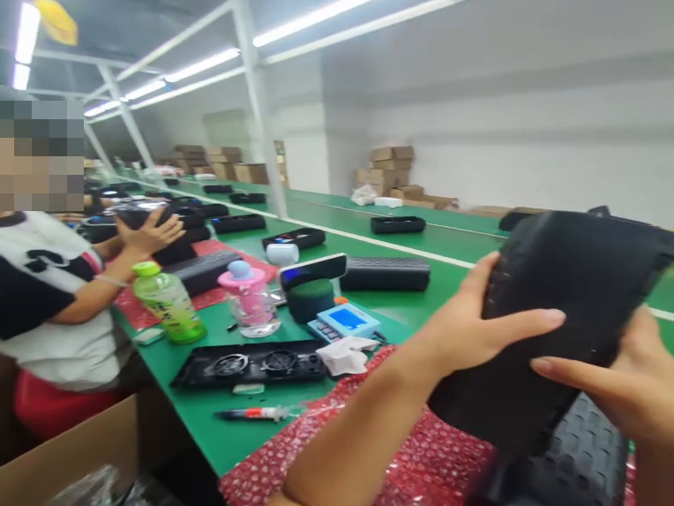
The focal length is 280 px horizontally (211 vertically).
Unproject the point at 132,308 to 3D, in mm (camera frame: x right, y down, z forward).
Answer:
(-482, 179, 680)

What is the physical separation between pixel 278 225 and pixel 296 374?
107.7 centimetres

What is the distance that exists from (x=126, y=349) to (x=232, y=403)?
51.8 cm

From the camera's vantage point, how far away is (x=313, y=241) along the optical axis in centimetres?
107.1

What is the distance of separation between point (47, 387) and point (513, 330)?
117.8 centimetres

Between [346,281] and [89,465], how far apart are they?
71.0cm

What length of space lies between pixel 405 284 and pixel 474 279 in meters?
0.548

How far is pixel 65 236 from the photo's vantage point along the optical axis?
720 mm

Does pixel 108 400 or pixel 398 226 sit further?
pixel 398 226

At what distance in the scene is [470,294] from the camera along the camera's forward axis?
212 millimetres

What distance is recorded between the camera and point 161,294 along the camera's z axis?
1.535ft

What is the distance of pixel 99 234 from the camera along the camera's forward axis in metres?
1.197

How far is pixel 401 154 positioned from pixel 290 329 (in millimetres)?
3886

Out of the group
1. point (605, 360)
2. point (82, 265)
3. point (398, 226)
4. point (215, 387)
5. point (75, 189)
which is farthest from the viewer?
point (398, 226)

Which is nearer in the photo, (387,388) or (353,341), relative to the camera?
(387,388)

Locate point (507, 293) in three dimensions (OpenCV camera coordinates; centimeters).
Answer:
(12.6, 3.9, 19.3)

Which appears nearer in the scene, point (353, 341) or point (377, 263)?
point (353, 341)

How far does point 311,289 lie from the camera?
543mm

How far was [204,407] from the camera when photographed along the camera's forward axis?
374 millimetres

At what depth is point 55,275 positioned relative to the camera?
0.604m

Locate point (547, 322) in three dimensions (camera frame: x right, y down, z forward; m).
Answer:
(0.133, 0.058, 0.161)

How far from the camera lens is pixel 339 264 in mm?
579

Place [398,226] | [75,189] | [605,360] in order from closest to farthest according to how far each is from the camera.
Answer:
[605,360]
[75,189]
[398,226]
